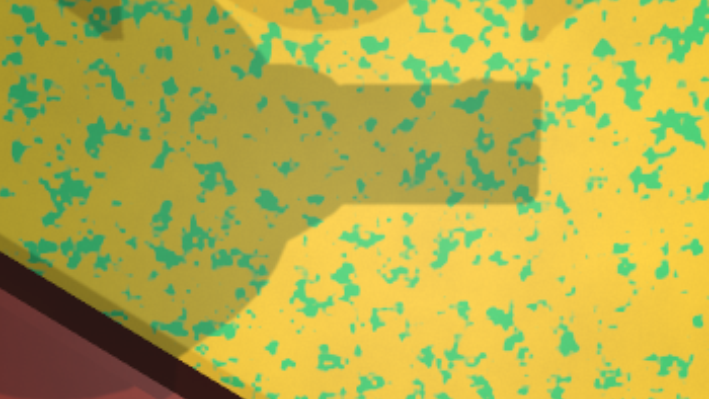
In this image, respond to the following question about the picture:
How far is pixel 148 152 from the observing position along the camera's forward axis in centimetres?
23.9

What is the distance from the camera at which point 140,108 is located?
236 millimetres

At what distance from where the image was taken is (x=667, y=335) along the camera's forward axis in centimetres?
24.9

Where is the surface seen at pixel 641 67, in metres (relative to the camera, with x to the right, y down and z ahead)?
(0.078, -0.036, 0.233)

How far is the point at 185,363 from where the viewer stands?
9.90 inches

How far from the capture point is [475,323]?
0.25 meters

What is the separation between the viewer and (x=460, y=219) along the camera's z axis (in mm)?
242

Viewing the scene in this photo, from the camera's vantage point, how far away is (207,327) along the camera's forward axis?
9.82 inches

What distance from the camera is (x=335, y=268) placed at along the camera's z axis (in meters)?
0.24

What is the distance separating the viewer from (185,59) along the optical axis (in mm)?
233
